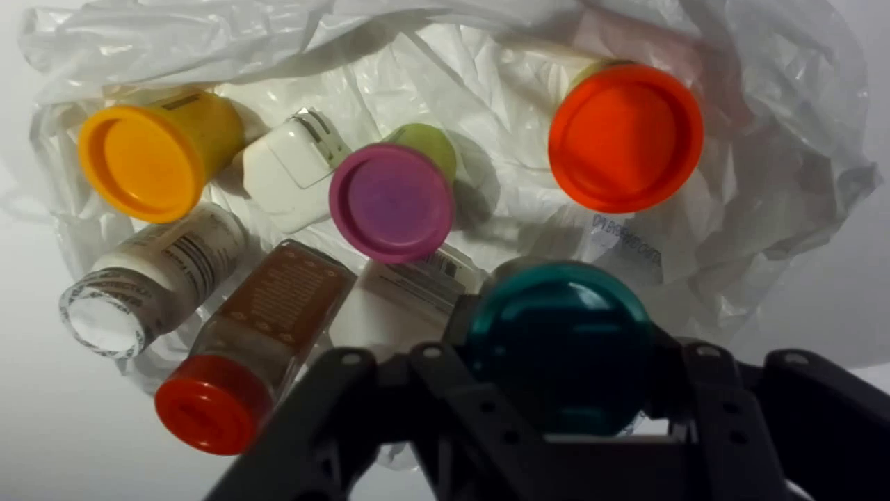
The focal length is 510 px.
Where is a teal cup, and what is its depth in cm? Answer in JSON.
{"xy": [560, 295], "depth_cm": 13.7}
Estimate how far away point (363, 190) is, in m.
0.21
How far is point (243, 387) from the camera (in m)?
0.20
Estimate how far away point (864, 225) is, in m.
0.23
